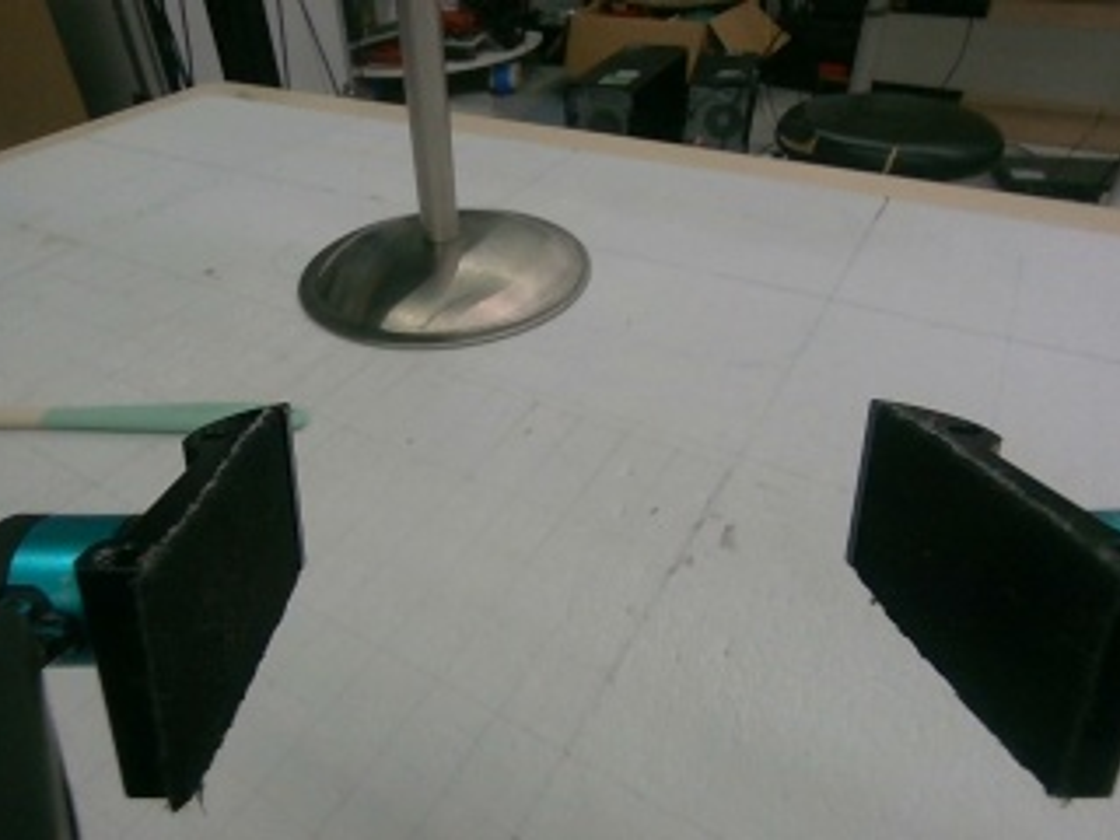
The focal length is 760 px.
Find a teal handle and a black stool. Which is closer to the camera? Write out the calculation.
Teal handle: at (124, 421), depth ≈ 30.1 cm
Black stool: at (876, 131), depth ≈ 108.2 cm
Comparison: 30.1 < 108.2
Closer to the camera: teal handle
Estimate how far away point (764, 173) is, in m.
0.47
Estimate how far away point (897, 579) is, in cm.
9.2
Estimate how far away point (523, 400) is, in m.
0.30
